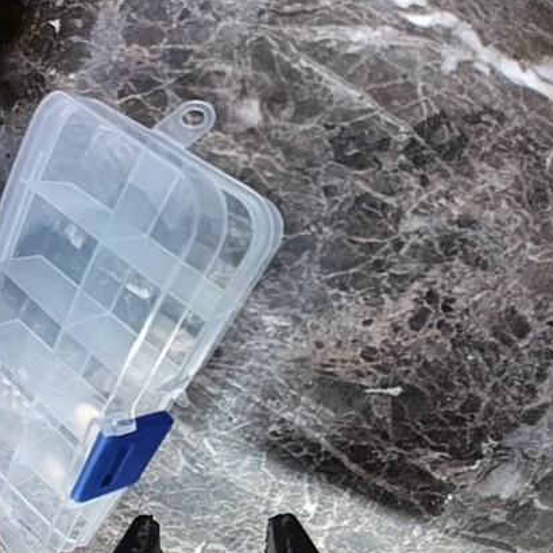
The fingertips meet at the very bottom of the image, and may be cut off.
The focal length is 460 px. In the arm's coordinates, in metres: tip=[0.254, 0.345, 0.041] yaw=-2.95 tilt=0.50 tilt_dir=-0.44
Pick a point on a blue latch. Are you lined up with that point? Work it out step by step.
Blue latch: at (119, 460)
Going straight down, the gripper lands at: (255, 478)
Gap right in the picture ≈ -0.019 m
Gap up in the picture ≈ 0.017 m
Picture right, in the arm's axes = (cos(yaw), sin(yaw)) = (cos(-2.95), sin(-2.95)) = (-0.982, -0.190)
Picture up, in the arm's axes = (-sin(yaw), cos(yaw)) = (0.190, -0.982)
Move = gap right · picture right + gap up · picture up = -0.019 · (-0.982, -0.190) + 0.017 · (0.190, -0.982) = (0.022, -0.013) m
Goal = tip + move = (0.254, 0.345) + (0.022, -0.013) = (0.276, 0.332) m
Distance to move = √(0.022² + (-0.013)²) = 0.026 m
Lined up (within 0.02 m)? 0.026 ≥ 0.02, so no
